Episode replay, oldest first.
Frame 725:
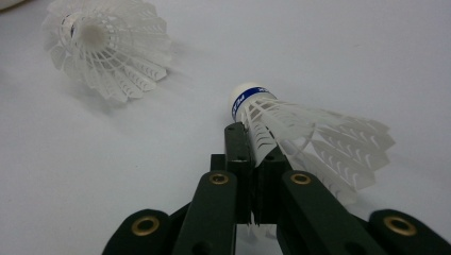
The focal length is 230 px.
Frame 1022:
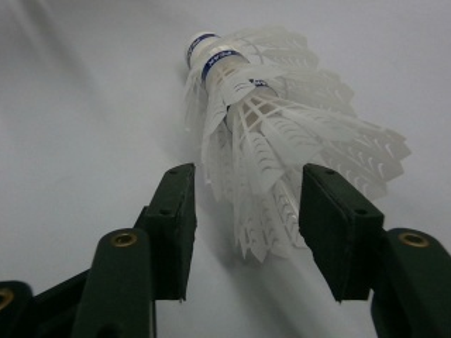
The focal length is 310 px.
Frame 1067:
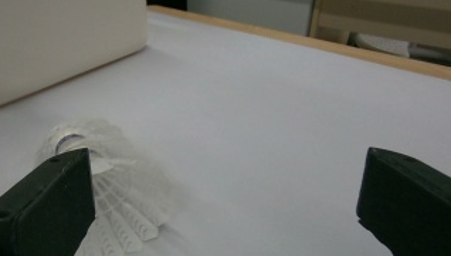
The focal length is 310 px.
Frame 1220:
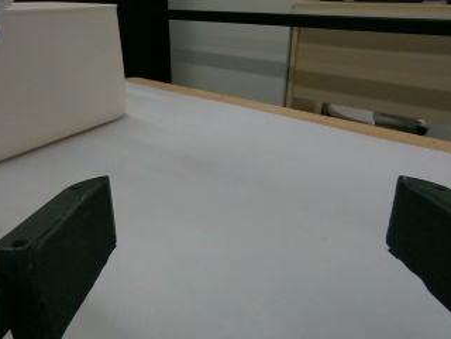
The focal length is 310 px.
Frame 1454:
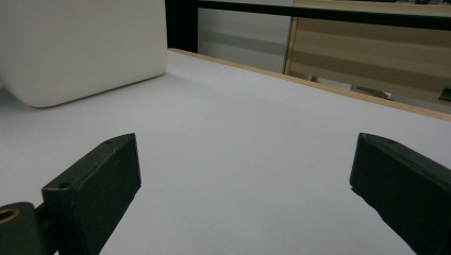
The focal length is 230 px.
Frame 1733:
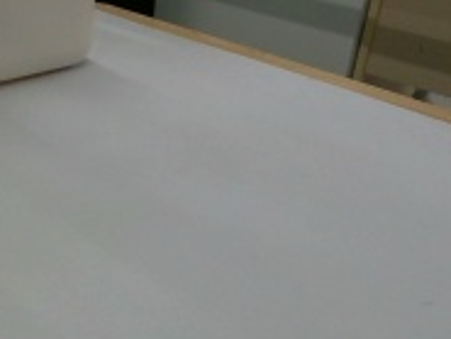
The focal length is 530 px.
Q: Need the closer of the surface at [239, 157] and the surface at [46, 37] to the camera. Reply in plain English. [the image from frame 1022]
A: Going with the surface at [239, 157].
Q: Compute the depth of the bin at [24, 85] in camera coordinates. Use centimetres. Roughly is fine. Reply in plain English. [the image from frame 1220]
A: It's roughly 32 cm from the lens.
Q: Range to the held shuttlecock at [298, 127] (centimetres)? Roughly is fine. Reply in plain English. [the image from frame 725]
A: That's 9 cm.
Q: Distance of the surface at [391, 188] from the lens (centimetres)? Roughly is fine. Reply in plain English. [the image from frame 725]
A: About 11 cm from the camera.
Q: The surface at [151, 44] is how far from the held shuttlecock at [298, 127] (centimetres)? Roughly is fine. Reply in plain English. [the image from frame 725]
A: Estimated: 13 cm.
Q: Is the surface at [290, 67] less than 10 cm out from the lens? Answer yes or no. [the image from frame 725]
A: no
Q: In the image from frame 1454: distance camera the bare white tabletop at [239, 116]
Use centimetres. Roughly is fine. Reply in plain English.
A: About 32 cm from the camera.
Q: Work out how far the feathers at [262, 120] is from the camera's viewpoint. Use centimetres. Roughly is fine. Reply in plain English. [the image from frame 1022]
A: Looks like 9 cm.
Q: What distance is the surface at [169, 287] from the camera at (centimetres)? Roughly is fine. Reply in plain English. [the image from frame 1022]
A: It's about 7 cm away.
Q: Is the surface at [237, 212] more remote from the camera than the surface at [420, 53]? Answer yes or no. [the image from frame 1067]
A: no
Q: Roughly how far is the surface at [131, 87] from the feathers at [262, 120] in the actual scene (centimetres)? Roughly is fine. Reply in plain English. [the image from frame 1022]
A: Around 11 cm.
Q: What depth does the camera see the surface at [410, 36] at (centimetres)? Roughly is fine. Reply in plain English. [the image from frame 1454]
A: The depth is 110 cm.
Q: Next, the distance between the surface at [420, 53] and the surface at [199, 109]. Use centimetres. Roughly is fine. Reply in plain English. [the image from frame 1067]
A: Straight line: 196 cm.
